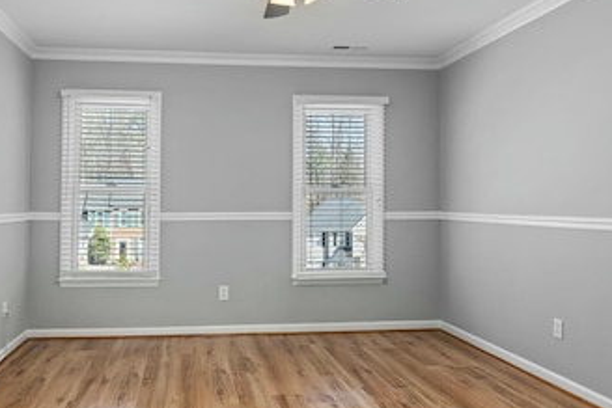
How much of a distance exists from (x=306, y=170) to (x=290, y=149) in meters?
0.25

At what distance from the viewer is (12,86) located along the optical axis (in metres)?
3.94

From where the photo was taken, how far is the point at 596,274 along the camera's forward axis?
132 inches

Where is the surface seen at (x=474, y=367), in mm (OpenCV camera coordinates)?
(1190, 1194, 3978)

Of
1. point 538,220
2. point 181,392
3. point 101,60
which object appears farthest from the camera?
point 101,60

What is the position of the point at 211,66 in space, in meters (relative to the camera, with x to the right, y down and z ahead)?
(-0.87, -1.23, 4.76)

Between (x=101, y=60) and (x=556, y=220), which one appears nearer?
(x=556, y=220)

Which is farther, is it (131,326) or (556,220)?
(131,326)

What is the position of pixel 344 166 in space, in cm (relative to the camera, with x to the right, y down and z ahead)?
(33, -34, 509)

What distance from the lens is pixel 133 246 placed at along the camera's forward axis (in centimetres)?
460

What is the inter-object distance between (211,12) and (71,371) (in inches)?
107

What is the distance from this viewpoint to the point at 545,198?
3.81 m

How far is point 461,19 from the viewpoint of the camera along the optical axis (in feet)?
13.7

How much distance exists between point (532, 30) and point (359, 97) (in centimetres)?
155

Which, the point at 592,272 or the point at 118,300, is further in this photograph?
the point at 118,300

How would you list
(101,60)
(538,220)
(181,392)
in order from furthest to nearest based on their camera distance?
(101,60) > (538,220) > (181,392)

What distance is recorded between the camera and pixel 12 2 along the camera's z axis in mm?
3450

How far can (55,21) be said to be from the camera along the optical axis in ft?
12.5

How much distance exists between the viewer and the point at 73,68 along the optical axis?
177 inches

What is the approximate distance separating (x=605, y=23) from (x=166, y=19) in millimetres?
2797

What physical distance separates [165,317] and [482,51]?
350 cm

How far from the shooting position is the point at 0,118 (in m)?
3.69

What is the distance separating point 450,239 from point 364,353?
1428mm
